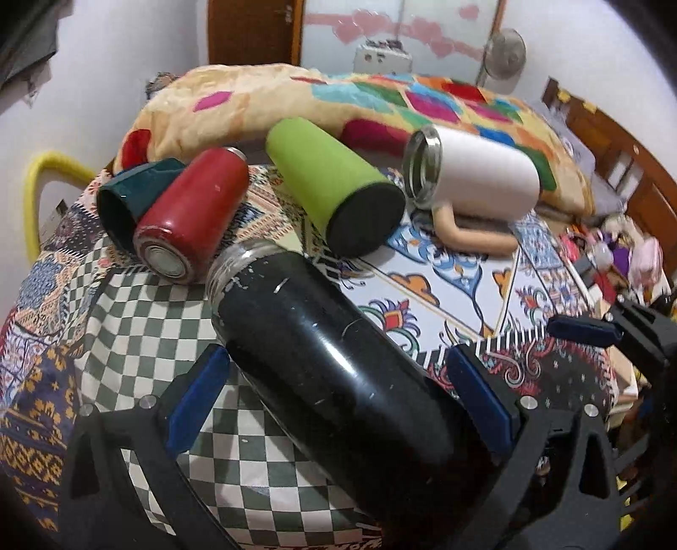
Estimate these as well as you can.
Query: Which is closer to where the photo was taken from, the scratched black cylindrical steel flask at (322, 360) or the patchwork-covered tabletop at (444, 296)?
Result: the scratched black cylindrical steel flask
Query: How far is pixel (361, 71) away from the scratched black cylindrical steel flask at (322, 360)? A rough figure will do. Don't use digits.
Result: one hundred seventy-six centimetres
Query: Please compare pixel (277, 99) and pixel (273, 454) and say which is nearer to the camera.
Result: pixel (273, 454)
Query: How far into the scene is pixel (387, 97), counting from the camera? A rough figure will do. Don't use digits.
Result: fifty-four centimetres
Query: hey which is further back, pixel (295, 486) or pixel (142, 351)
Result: pixel (142, 351)
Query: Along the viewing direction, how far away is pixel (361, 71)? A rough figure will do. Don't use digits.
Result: one hundred twenty-seven centimetres
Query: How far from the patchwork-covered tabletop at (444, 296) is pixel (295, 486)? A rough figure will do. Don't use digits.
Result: sixteen centimetres
